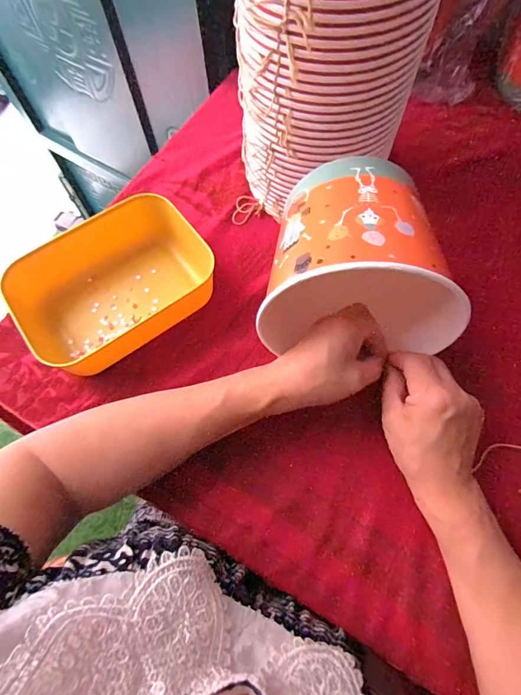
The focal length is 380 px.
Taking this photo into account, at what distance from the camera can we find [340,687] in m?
0.23

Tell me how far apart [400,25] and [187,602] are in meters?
0.45

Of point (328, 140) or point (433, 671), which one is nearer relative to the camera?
point (433, 671)

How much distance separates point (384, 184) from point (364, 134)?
0.411ft

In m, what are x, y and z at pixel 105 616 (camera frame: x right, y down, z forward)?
(-0.082, 0.143, 0.197)

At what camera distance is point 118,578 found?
224 mm

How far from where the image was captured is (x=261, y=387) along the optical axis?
31.1cm

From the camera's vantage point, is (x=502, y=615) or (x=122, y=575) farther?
(x=502, y=615)

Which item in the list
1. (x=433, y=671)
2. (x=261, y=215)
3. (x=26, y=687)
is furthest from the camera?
(x=261, y=215)

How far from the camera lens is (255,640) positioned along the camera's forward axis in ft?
0.77

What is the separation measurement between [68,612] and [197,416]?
14.9 cm

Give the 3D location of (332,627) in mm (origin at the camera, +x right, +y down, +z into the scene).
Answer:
(53, 208, 278)

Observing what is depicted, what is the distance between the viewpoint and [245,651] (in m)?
0.23

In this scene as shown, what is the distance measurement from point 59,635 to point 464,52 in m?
0.70

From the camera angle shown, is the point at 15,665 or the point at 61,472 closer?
the point at 15,665

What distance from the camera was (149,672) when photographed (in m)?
0.18

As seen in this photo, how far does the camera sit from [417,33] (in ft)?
1.06

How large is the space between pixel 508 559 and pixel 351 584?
120 millimetres

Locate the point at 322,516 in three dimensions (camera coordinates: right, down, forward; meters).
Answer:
(0.055, 0.152, 0.336)

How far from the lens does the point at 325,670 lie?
232 mm

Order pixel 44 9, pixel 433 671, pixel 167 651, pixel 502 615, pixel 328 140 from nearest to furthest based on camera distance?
pixel 167 651 < pixel 502 615 < pixel 433 671 < pixel 328 140 < pixel 44 9

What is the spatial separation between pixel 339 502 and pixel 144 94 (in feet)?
2.59

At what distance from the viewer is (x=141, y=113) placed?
2.525 ft
